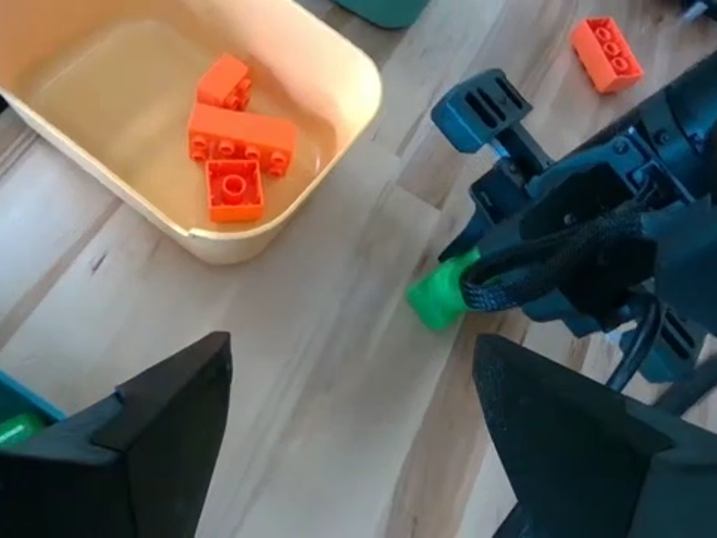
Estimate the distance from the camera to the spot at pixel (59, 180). 0.278 m
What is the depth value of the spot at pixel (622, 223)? 0.206 m
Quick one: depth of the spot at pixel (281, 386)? 0.276 m
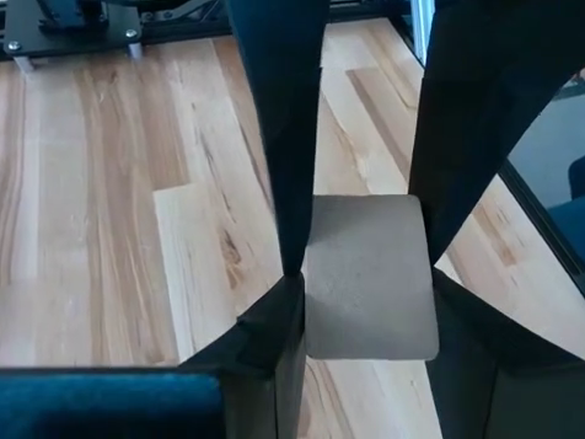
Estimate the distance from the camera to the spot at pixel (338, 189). 0.357 m
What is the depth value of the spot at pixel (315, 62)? 0.081 m
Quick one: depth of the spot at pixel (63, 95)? 0.410 m
